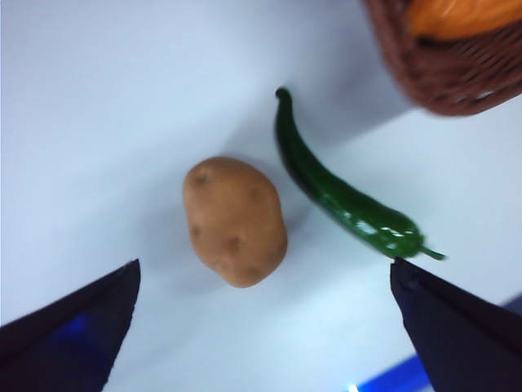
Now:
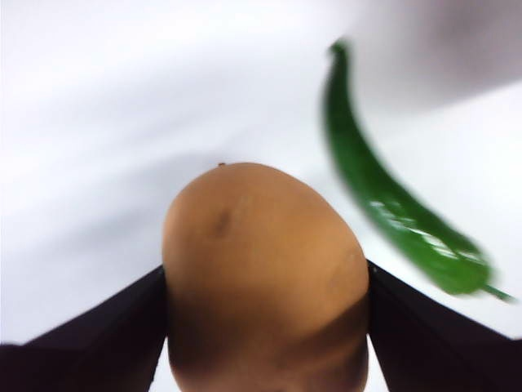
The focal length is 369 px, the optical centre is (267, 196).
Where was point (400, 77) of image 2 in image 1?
[329, 104]
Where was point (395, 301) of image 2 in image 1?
on the gripper
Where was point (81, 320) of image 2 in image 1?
on the gripper
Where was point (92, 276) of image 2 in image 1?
hidden
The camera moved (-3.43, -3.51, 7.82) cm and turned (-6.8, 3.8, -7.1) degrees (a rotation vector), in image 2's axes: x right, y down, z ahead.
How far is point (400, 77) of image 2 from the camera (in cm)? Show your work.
In image 1: (329, 104)
Lens distortion: small
With the camera's turn undone = (329, 104) rotated by (6.8, -3.8, 7.1) degrees = (320, 64)
Parallax in x = 320 − 400 = -80 px
Pixels from centre = 320 − 267 = 53 px
Depth = (focal length × move right − pixels from centre × move ahead) ÷ parallax = (369 × (-3.43) − 53 × 7.82) ÷ (-80) = (-1265.67 − 414.46) ÷ (-80) = -1680.13 ÷ (-80) = 21.0 cm
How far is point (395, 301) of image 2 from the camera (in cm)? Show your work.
In image 1: it moves with the camera, so can't triangulate
Depth by eye ≈ 10.0 cm
